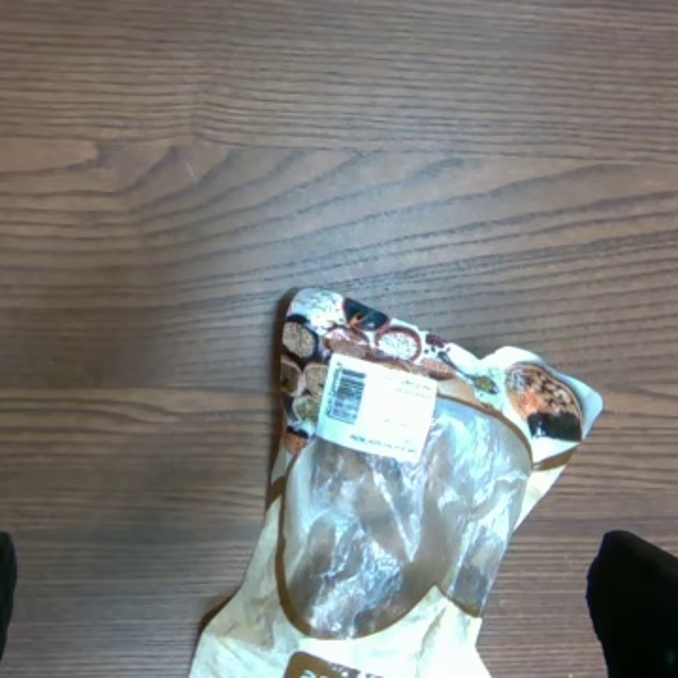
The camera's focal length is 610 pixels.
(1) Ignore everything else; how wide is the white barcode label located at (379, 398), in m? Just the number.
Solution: 0.048
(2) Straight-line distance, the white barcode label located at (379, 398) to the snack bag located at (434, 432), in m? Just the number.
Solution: 0.029
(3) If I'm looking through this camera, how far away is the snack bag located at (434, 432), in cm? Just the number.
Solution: 27.1
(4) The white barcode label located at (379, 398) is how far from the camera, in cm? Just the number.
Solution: 27.1
